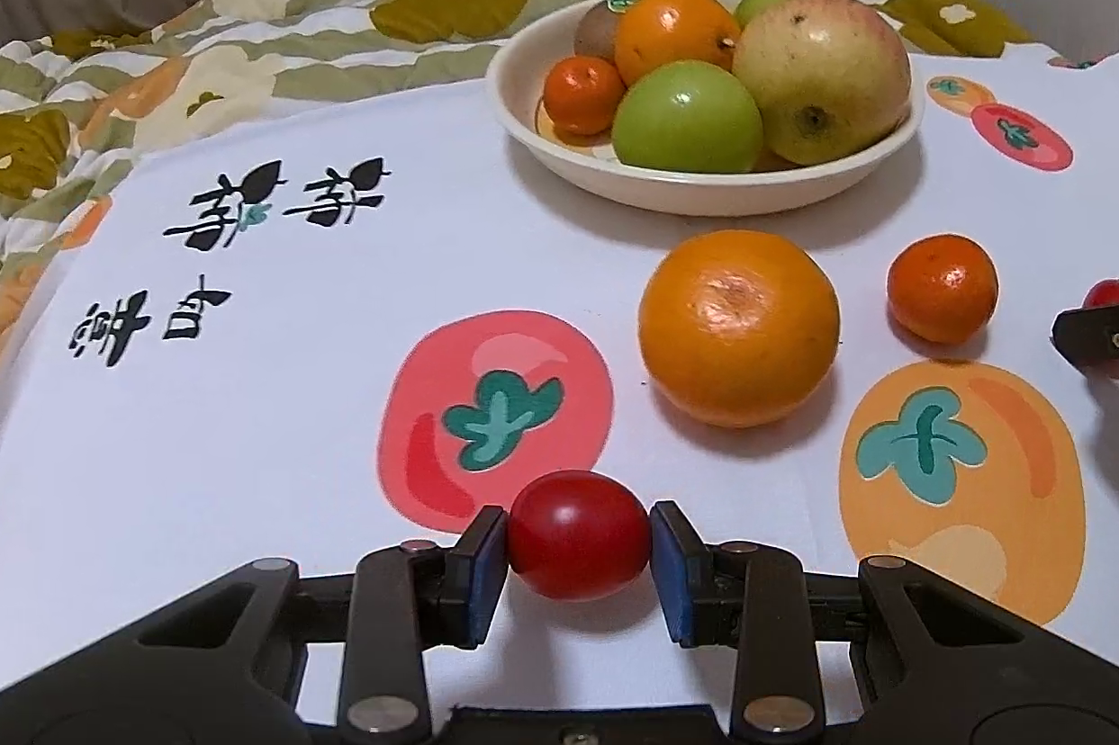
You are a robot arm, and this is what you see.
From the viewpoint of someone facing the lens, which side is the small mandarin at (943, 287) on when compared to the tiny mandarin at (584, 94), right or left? left
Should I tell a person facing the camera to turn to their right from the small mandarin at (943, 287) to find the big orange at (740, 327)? yes
